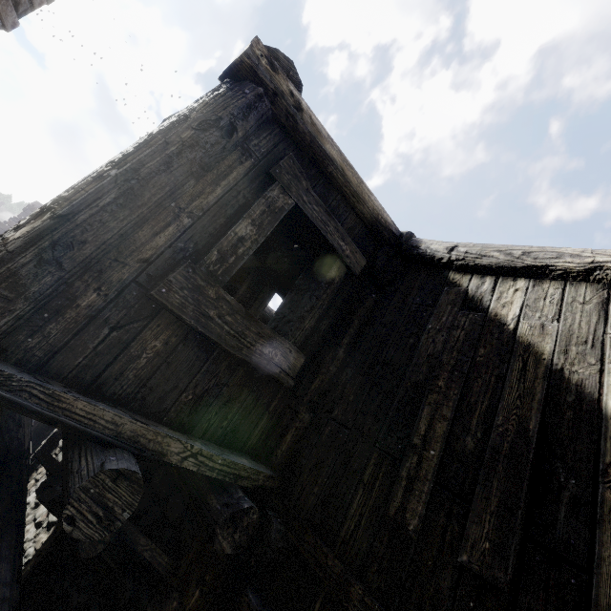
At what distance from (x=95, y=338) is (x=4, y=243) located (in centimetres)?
60

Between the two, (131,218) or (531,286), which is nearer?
(131,218)

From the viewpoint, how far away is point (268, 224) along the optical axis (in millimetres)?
2361

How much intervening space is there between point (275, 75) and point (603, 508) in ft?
10.7

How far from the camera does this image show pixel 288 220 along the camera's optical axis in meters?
2.84

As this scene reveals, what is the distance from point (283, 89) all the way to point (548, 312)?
8.46ft

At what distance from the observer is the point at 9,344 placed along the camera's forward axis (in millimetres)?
1459

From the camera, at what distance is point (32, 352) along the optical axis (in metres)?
1.52

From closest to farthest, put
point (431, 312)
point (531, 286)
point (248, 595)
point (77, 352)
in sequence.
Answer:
point (77, 352), point (248, 595), point (531, 286), point (431, 312)

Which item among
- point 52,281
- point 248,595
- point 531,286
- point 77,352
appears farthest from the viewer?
point 531,286

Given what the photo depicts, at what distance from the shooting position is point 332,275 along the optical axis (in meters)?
2.91

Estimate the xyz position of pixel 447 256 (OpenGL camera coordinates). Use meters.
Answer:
(1.44, 0.50, -3.11)

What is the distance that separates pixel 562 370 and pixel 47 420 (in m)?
2.82

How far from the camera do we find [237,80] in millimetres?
2207

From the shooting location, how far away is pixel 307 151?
104 inches

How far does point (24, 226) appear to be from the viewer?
1531 mm

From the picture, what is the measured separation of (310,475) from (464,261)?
7.76 ft

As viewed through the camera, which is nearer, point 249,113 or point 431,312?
point 249,113

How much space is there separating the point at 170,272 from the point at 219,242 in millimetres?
390

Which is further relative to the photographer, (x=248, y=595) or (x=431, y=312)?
(x=431, y=312)

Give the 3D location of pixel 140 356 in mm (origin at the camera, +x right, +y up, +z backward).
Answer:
(-997, -309, -1849)

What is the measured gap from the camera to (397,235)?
11.8 ft

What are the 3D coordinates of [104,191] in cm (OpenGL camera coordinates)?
(-109, 62, -166)
